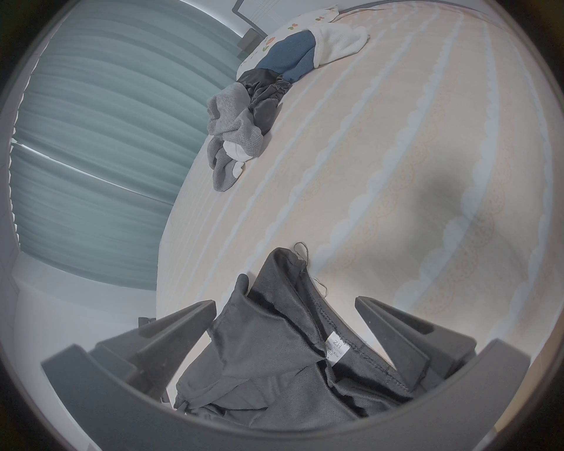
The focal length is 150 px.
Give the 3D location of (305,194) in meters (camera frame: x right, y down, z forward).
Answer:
(0.028, -0.035, 0.173)

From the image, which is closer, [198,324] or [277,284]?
[198,324]

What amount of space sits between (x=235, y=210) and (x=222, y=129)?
17.1 cm

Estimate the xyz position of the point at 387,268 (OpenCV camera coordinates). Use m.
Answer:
(0.080, 0.033, 0.099)

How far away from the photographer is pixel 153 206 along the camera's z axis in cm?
127.8

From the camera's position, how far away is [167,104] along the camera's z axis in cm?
84.5

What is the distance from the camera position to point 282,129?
0.25m

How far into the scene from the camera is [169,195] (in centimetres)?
131.5

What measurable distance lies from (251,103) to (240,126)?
0.09 metres

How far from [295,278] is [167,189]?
5.443 feet

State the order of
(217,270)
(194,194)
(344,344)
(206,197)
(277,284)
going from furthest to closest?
(194,194)
(206,197)
(217,270)
(277,284)
(344,344)

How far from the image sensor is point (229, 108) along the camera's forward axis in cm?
24.7

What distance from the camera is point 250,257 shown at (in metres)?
0.21

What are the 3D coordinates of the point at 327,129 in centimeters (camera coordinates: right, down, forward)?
(6.1, -12.6, 17.6)

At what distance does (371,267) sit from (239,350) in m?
0.19

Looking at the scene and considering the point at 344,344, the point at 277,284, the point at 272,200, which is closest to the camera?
the point at 344,344

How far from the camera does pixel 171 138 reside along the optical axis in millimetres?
1037

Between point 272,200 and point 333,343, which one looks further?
point 272,200

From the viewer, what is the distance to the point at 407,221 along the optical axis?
9.7cm

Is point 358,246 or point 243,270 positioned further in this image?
point 243,270

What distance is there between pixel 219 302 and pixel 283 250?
176 mm

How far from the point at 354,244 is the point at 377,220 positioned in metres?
0.03

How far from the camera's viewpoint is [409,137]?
104 millimetres
